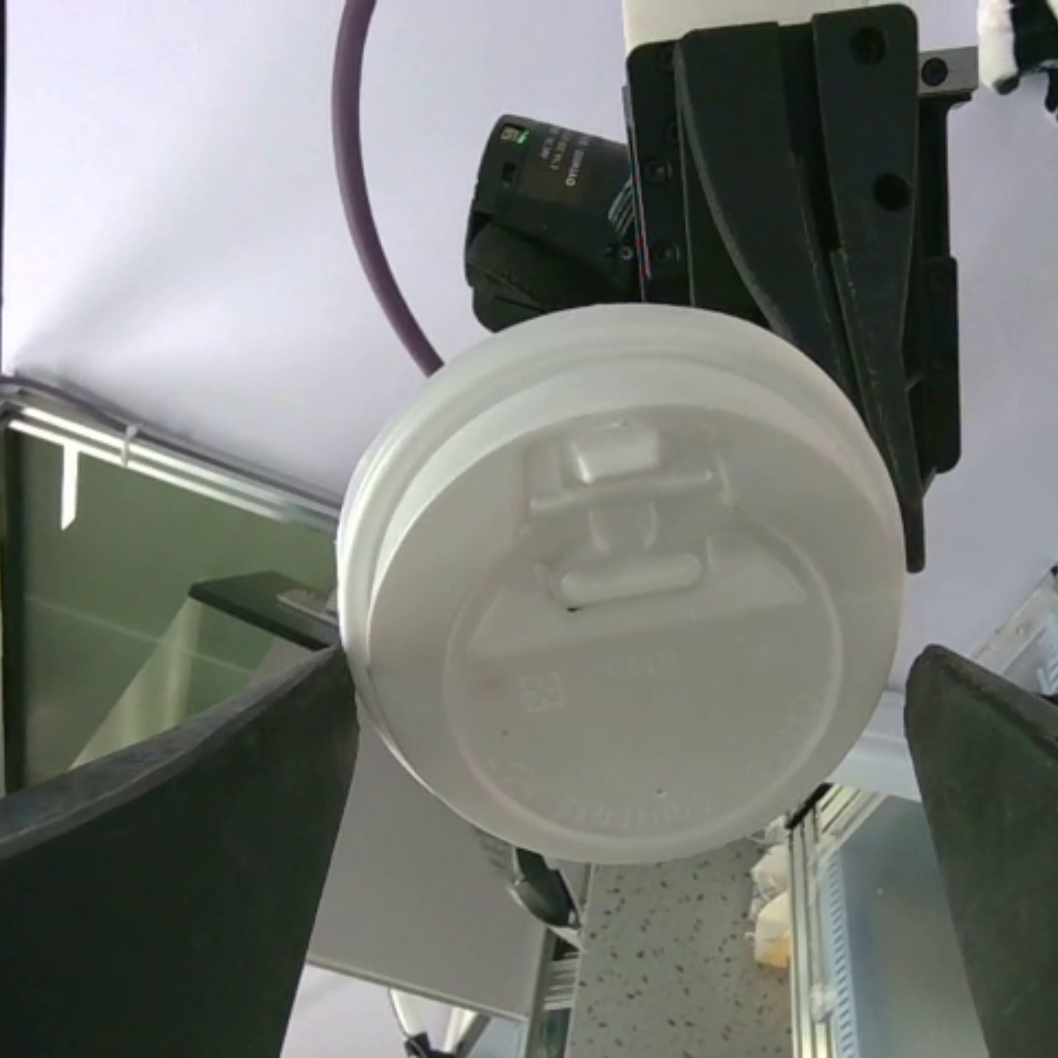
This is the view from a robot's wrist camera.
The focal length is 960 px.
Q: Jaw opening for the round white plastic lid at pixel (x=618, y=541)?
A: 79 mm
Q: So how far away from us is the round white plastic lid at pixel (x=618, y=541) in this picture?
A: 129 mm
